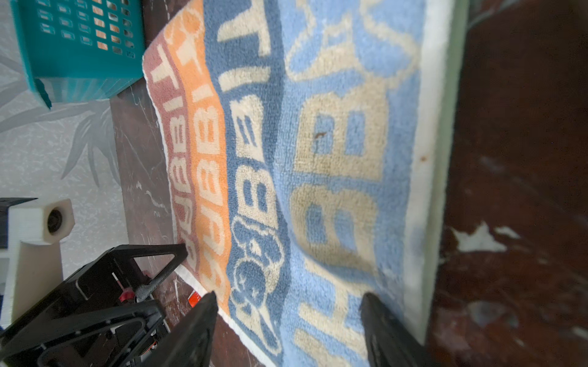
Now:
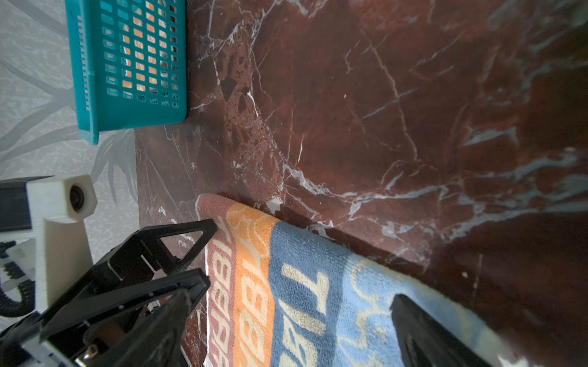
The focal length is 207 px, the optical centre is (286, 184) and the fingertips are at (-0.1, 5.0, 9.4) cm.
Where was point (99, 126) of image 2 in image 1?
[35, 72]
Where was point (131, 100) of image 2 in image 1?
[73, 41]
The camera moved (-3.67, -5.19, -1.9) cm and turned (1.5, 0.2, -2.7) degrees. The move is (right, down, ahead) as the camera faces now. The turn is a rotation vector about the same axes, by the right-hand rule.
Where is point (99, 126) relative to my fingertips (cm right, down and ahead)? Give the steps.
In image 1: (35, 72)
Lens distortion: small
Corrected for the turn = (35, 72) rotated by (-1.5, -0.2, 2.7) degrees = (42, 67)
Shift in y = 67 − 126 = -59 px
Pixels from centre = 67 − 184 = -117 px
Depth = (focal length × move down − pixels from centre × move ahead) / shift = (207 × (-5.19) − (-117) × (-1.9)) / (-59) = (-1074.33 − 222.3) / (-59) = -1296.63 / (-59) = 22.0 cm
Right of the camera ≈ -19.9 cm
Down from the camera ≈ -5.8 cm
From the fingertips = (right, down, depth) − fingertips = (-19.9, -5.8, 22.0) − (-0.1, 5.0, 9.4) = (-19.8, -10.8, 12.6) cm
Between the fingers? no
